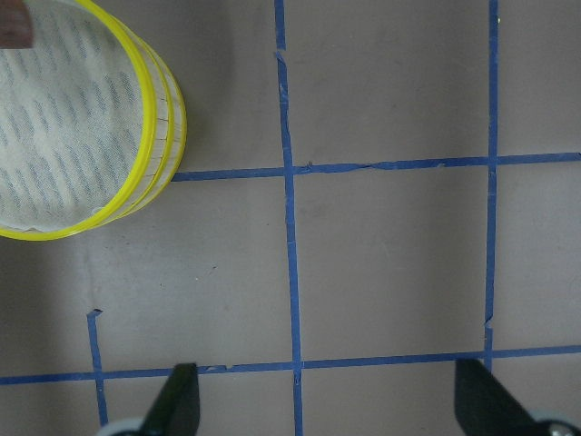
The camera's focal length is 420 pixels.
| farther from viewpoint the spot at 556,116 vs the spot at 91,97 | The spot at 556,116. |
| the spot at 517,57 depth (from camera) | 0.469 meters. |
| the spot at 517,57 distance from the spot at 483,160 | 0.118 meters. |
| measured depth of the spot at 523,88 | 0.474 meters. |
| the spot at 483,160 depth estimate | 0.485 meters. |
